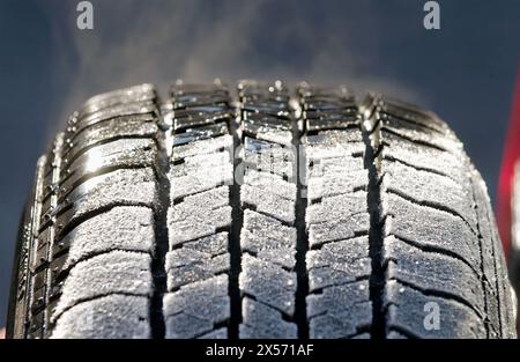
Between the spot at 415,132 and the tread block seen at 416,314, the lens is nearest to the tread block seen at 416,314.
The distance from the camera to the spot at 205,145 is 29 inches.
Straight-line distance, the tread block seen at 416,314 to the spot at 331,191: 3 inches.
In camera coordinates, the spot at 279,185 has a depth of 27 inches.
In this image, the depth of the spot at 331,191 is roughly 27 inches.
